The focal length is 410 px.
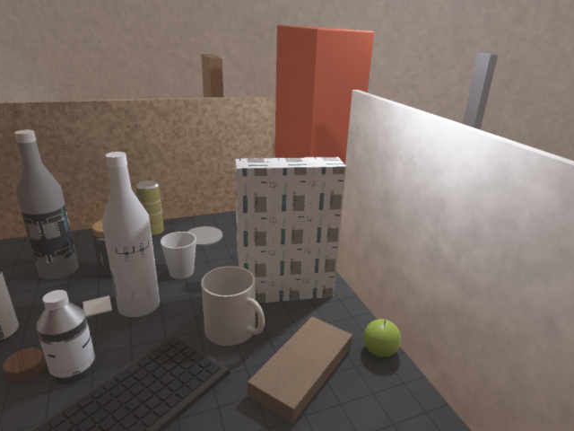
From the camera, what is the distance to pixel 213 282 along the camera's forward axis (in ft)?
2.428

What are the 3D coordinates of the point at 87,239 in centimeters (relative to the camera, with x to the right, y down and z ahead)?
(-49.1, 5.9, 102.6)

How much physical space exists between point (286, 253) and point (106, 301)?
0.363m

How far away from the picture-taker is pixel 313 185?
0.721 meters

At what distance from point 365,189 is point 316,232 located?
464 mm

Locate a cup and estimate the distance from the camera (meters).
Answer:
(181,256), 0.852 meters

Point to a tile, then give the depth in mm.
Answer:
(97,306), 790 mm

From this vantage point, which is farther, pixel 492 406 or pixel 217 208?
pixel 217 208

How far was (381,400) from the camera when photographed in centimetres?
61.1

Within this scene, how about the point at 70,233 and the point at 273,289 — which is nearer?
the point at 273,289

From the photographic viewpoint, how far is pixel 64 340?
23.48 inches

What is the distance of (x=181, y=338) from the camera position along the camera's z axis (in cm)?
70.1

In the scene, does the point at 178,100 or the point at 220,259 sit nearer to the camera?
the point at 220,259

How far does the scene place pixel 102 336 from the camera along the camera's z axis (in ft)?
2.374

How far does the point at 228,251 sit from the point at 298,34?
127.5 cm

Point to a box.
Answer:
[300, 368]

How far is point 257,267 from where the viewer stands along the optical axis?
0.777m

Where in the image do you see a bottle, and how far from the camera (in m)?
(44, 213), 0.812 m

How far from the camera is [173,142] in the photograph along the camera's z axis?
46.64 inches

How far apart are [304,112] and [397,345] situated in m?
1.421

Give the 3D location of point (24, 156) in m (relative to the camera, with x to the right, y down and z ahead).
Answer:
(-0.487, -0.109, 0.780)
